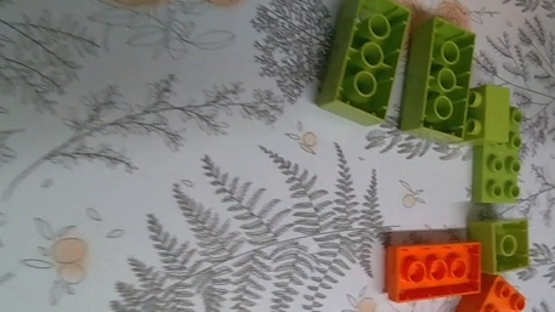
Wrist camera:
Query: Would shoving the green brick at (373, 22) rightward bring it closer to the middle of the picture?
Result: No.
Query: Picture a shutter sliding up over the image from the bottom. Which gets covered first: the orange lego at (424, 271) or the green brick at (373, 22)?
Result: The orange lego.
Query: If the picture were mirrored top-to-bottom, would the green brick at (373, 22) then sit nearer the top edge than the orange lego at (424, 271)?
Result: No.
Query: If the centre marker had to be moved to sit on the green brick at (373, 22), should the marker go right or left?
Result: Right.
